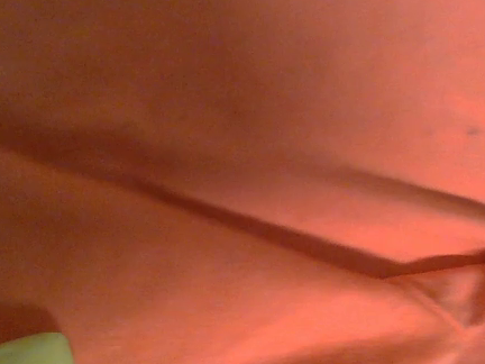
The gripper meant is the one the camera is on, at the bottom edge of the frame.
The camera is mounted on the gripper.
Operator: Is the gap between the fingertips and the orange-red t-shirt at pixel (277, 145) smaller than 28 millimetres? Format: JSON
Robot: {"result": false}
